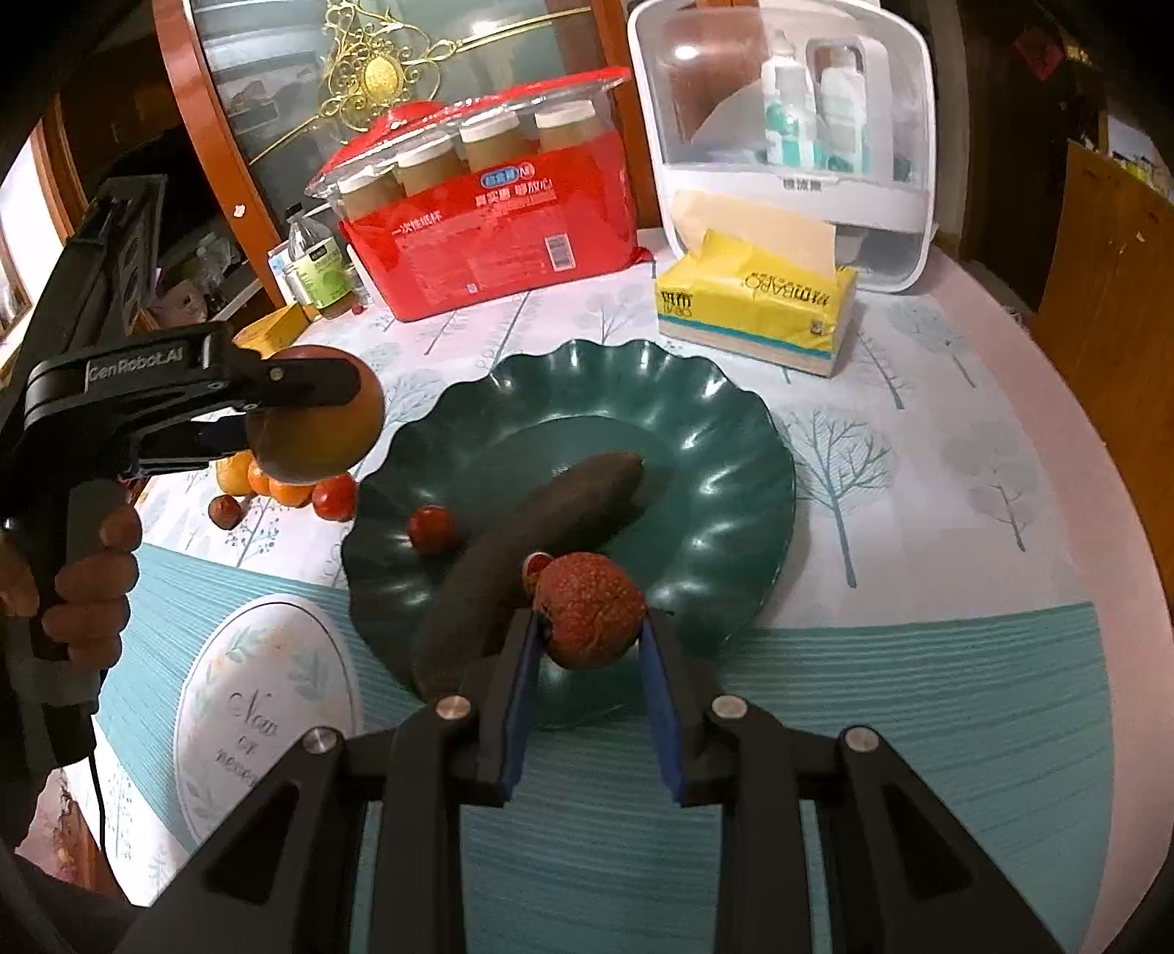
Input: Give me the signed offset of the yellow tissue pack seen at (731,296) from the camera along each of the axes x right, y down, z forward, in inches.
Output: 3.7, -5.4, 10.3
